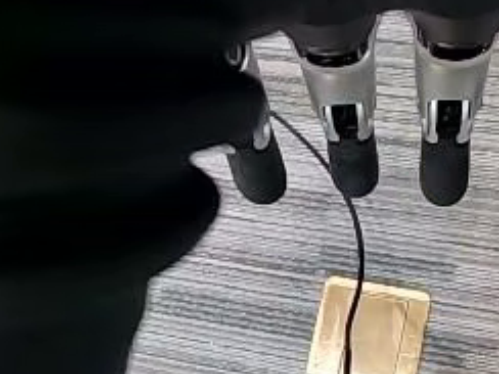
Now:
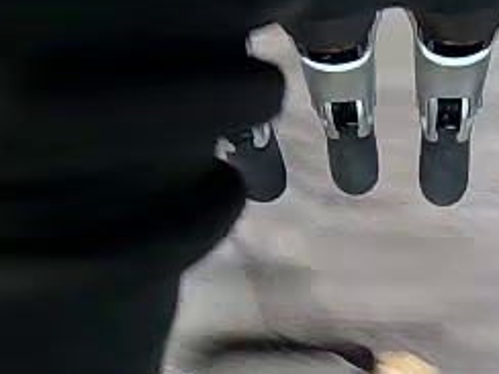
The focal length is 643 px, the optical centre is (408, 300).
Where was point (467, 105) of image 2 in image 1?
on the gripper
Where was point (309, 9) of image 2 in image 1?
on the gripper
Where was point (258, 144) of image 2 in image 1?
on the gripper
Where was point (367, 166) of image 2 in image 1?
on the gripper
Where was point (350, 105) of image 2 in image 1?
on the gripper
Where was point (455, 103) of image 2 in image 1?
on the gripper
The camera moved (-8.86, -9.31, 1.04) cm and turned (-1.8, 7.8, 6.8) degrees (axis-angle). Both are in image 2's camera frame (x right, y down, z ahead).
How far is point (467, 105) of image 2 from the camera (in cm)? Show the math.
Match in image 1: it moves with the camera, so can't triangulate
Estimated depth ≈ 16.5 cm
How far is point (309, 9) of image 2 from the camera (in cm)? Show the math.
Match in image 1: it moves with the camera, so can't triangulate
Estimated depth ≈ 9.5 cm
